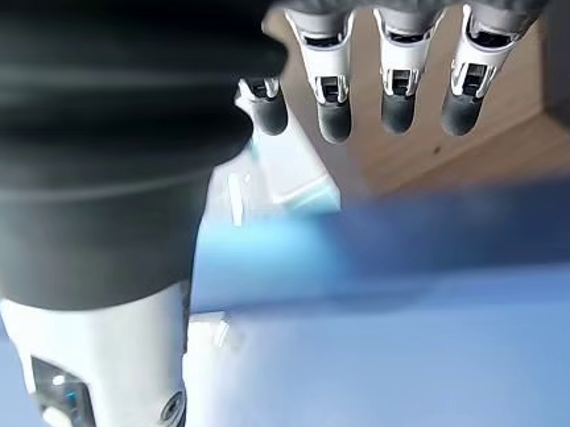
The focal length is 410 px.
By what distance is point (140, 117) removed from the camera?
53 millimetres

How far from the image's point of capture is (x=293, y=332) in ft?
0.389

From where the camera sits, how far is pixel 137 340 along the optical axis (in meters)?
0.079

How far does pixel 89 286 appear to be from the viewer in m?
0.066

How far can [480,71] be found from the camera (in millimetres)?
173

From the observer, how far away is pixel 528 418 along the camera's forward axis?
0.103m

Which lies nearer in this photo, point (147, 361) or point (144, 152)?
point (144, 152)

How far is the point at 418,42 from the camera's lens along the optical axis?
0.153 metres

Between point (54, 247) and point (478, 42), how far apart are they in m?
0.123

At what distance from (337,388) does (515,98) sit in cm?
66.4

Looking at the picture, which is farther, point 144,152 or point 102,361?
point 102,361

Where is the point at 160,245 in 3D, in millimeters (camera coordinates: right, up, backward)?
(-20, -5, -69)

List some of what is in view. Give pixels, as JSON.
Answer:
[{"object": "blue cover", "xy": [469, 384]}]

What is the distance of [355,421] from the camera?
114 mm

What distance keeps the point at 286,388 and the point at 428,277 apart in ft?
0.174

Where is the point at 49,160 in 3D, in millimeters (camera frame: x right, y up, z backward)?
(-27, 6, -49)

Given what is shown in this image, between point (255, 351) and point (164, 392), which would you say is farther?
point (255, 351)

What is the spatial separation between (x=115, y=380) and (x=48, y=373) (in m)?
0.013
